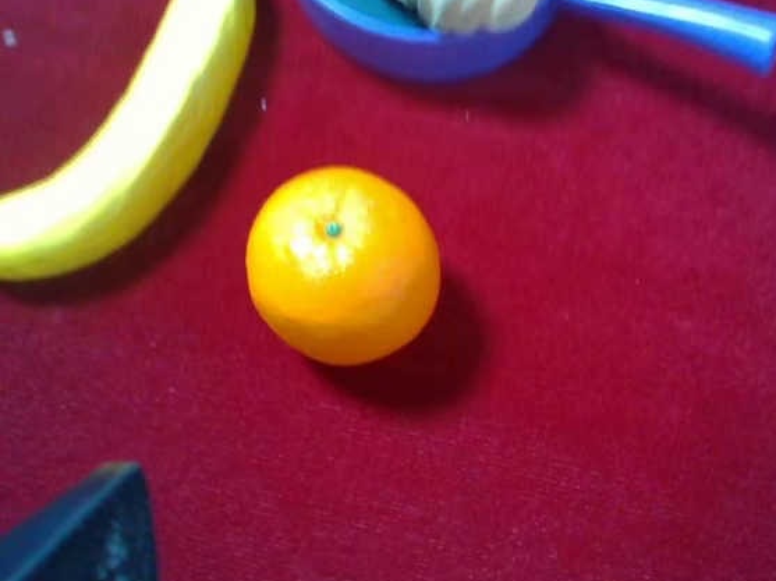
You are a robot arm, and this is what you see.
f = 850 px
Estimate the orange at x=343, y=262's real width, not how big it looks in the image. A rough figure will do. ~8 cm
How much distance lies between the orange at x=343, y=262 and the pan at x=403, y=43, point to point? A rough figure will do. ~12 cm
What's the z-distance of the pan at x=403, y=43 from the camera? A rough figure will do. ~38 cm
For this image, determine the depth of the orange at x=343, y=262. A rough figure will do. ~31 cm
